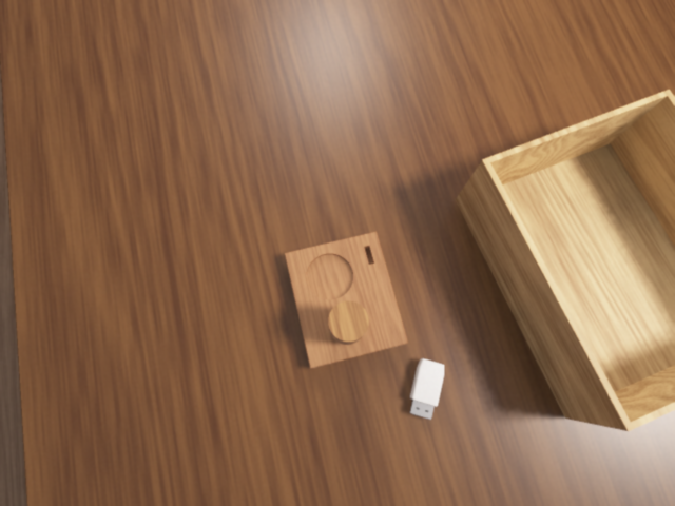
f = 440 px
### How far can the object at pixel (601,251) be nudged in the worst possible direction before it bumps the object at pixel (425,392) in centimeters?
6.3

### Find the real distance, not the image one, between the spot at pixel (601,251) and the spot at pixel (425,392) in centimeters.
16.9

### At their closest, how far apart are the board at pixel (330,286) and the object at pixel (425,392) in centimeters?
1.4

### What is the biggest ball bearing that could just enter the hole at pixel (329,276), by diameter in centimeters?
3.3

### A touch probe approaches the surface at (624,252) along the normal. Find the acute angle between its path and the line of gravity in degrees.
0

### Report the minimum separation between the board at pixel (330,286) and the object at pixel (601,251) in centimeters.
6.9

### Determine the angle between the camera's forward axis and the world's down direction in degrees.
15

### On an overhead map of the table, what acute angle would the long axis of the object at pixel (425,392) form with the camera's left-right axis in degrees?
74

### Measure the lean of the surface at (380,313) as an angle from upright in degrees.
90

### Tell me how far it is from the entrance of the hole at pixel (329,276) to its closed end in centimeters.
0.3

